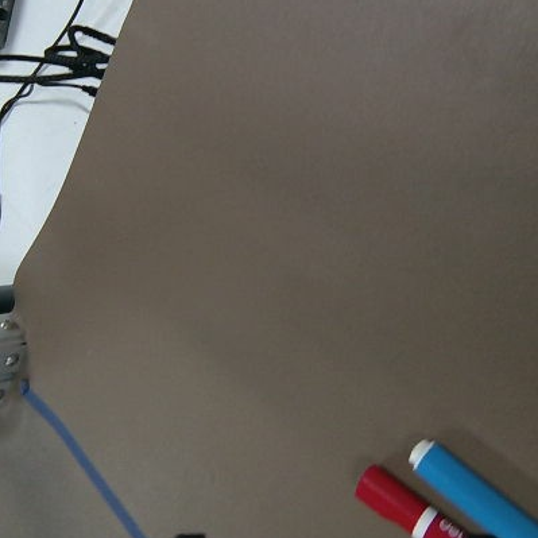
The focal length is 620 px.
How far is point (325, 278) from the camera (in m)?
0.317
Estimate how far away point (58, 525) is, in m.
0.437
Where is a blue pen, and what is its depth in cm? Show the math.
Pixel: (436, 465)
Edges: (470, 518), (494, 489)
Apparent size = sqrt((494 - 470)**2 + (518 - 489)**2) = 38 px
Real size ~ 1.7 cm
Distance = focal length * real size / apparent size = 620 * 1.7 / 38 = 27.7 cm
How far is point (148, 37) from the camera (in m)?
0.394
